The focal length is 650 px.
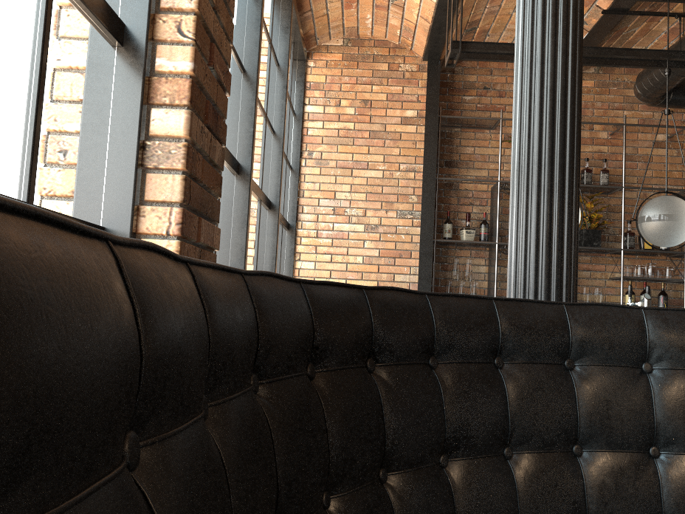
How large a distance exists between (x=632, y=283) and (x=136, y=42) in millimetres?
5612

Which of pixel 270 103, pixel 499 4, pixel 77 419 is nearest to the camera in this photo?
pixel 77 419

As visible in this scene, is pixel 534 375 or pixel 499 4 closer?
pixel 534 375

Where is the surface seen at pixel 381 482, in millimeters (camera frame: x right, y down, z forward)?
(63, 358, 1042)

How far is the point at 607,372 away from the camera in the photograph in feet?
4.54

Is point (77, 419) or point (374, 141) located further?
point (374, 141)

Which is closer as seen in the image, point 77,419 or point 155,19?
point 77,419

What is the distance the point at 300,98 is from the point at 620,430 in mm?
5093

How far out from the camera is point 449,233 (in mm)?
6098

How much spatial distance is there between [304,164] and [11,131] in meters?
4.77

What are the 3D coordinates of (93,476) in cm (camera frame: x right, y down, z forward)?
(-12, 10, 31)

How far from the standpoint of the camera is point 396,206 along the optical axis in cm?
594

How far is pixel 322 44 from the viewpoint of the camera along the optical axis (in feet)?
20.0

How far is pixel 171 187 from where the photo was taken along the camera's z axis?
1764mm

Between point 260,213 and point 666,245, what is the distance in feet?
8.73

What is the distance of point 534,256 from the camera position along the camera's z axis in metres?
1.87

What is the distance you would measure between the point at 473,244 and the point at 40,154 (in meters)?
5.12

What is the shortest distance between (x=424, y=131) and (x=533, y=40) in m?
4.08

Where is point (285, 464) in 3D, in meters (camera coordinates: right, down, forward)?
(-0.07, 0.24, 0.76)

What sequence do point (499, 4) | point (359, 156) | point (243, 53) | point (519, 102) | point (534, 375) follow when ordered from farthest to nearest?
point (359, 156) > point (499, 4) > point (243, 53) > point (519, 102) > point (534, 375)

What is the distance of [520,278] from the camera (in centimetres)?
190

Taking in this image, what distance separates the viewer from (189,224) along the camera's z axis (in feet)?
6.01

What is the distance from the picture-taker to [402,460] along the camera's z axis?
108cm
